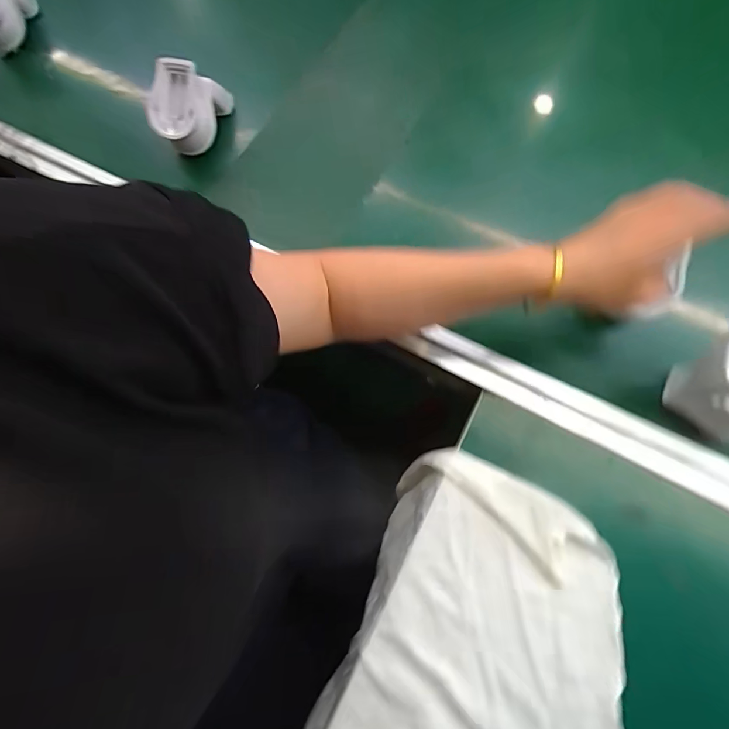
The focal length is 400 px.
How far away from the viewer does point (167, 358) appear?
20.6cm

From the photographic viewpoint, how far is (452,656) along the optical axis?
0.349 m

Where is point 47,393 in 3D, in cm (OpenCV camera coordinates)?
(-13.5, 1.2, 16.7)

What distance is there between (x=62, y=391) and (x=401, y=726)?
36.5cm

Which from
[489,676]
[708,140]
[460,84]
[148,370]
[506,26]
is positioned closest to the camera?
[148,370]

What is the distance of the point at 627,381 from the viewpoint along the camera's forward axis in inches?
17.89

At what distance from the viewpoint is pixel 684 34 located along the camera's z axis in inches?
35.19

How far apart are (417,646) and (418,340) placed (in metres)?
0.276

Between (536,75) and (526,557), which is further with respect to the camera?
(536,75)

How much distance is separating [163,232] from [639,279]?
34.6 cm

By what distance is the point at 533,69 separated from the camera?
0.951 meters

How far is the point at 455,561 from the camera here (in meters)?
0.378

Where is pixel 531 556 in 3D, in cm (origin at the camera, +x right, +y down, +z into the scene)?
(15.2, 17.5, 37.6)

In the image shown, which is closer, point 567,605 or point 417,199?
point 567,605

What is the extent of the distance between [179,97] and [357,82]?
703mm

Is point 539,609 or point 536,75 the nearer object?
point 539,609

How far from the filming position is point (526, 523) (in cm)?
38.1

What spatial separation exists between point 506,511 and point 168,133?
0.571 metres

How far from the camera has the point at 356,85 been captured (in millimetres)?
1004

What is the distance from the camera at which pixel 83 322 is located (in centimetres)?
17.0

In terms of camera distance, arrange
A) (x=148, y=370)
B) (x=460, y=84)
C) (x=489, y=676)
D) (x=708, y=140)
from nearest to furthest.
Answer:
(x=148, y=370), (x=489, y=676), (x=460, y=84), (x=708, y=140)

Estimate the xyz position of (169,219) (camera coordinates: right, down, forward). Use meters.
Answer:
(-0.106, -0.078, 0.212)

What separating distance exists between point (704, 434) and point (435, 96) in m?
0.971
